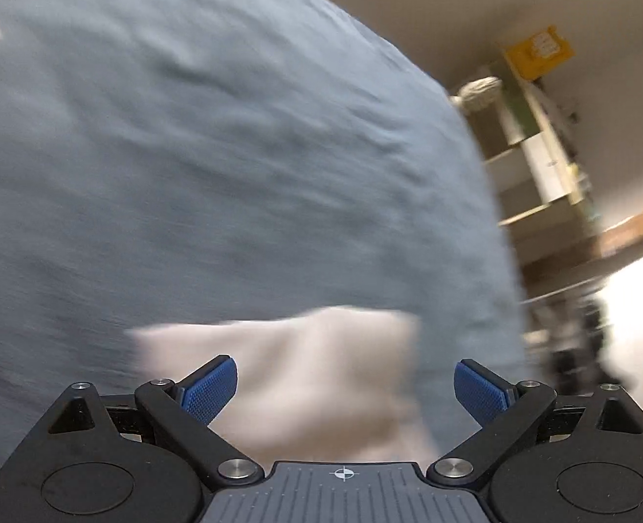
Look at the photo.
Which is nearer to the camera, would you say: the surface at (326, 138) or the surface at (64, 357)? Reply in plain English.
From the camera's viewpoint, the closer of the surface at (326, 138) and the surface at (64, 357) is the surface at (64, 357).
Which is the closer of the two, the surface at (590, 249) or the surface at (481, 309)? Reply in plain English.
Comparing how far the surface at (590, 249) and the surface at (481, 309) are from the camera, the nearer is the surface at (481, 309).
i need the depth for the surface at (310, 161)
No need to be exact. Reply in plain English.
The camera sees the surface at (310, 161) at a depth of 41cm.
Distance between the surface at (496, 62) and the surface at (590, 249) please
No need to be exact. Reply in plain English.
The surface at (590, 249) lies at a distance from the surface at (496, 62) of about 93cm.
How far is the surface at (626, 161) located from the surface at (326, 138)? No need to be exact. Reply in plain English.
The surface at (626, 161) and the surface at (326, 138) are 162cm apart.
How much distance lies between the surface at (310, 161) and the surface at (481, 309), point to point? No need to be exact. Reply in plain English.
The 3D distance between the surface at (310, 161) and the surface at (481, 309) comes to 38cm.
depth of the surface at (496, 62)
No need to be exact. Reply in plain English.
Measured from the camera, the surface at (496, 62) is 134cm away.
